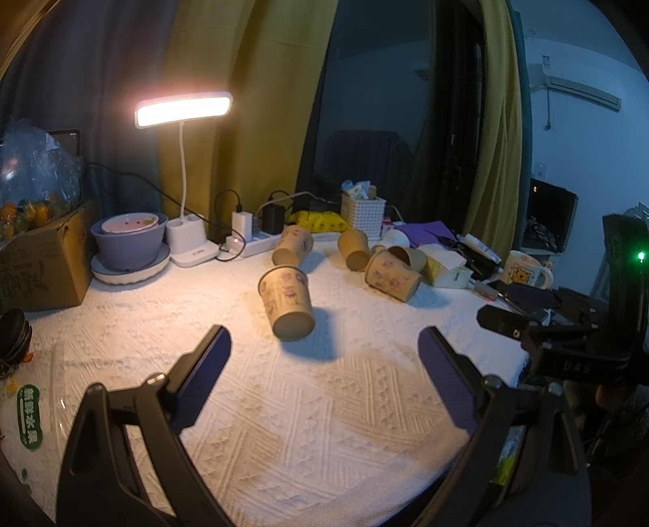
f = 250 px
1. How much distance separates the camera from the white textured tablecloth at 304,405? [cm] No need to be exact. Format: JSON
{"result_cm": 21}
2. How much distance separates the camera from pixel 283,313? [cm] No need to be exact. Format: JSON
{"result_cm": 27}
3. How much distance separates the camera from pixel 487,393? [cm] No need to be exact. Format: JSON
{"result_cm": 6}
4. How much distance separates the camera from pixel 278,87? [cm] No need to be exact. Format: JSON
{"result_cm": 44}
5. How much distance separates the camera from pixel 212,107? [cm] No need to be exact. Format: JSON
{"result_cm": 30}
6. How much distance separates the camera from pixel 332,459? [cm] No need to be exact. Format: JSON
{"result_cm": 16}
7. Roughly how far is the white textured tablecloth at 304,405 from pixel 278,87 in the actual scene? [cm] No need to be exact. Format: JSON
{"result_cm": 57}
